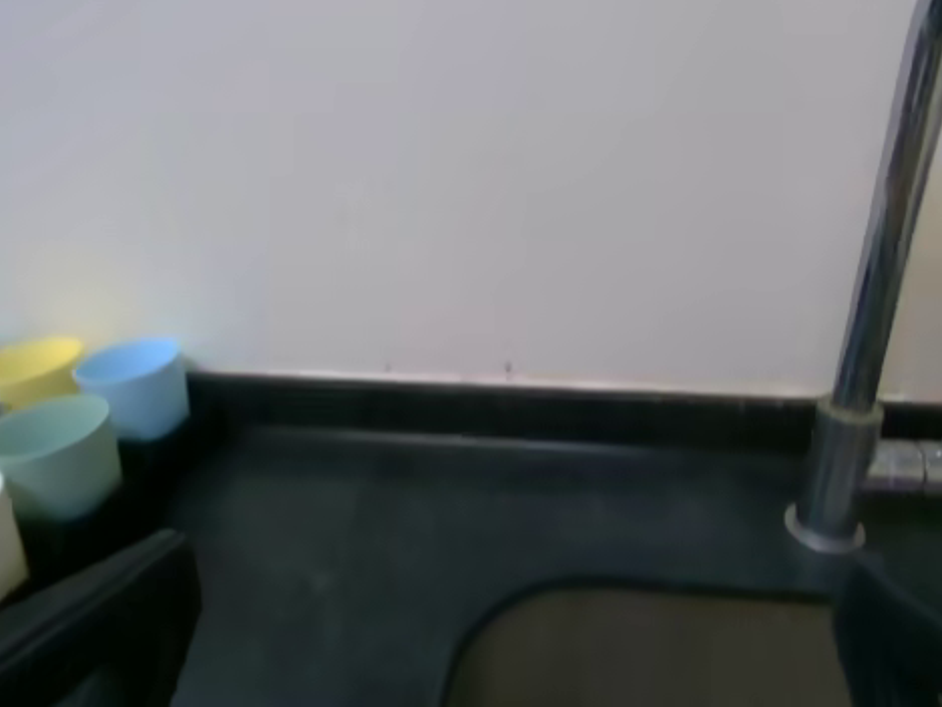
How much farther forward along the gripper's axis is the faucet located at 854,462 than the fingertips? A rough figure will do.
roughly 24 cm
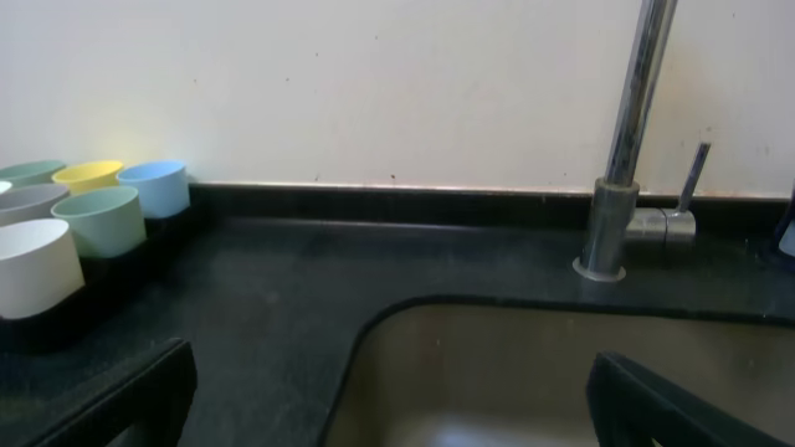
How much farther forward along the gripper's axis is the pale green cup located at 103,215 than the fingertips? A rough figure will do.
roughly 27 cm
